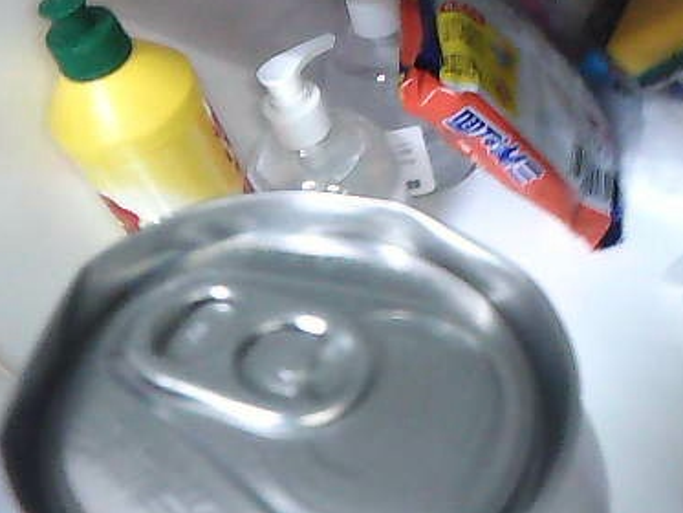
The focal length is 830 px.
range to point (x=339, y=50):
47 cm.
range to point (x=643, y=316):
44 cm.
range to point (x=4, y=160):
34 cm.
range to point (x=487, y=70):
41 cm.
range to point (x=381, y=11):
46 cm.
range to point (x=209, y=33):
42 cm.
